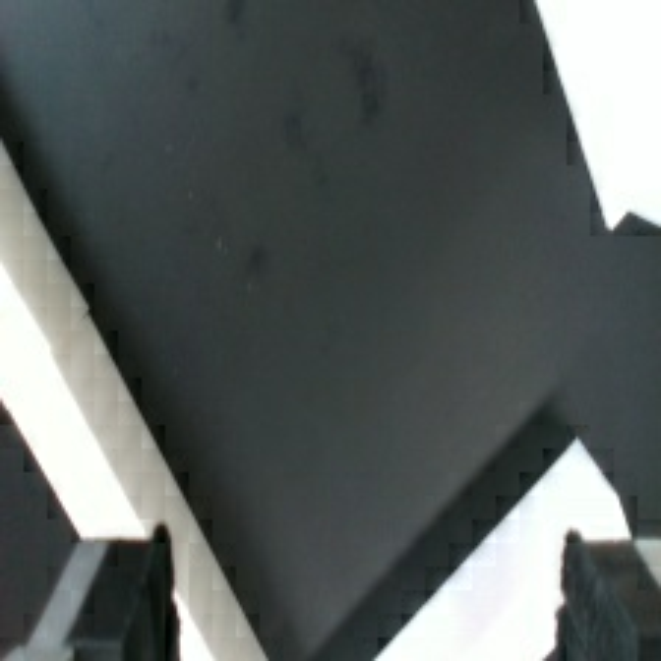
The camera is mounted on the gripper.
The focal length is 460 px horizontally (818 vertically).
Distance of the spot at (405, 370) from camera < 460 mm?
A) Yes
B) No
A)
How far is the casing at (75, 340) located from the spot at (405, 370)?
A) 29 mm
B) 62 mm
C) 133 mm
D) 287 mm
C)
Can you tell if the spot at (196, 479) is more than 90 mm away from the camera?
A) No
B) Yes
B)
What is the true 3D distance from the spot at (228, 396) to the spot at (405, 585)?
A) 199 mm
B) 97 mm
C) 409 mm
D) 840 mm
B)
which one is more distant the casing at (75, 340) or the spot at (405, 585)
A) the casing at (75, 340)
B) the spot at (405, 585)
B)
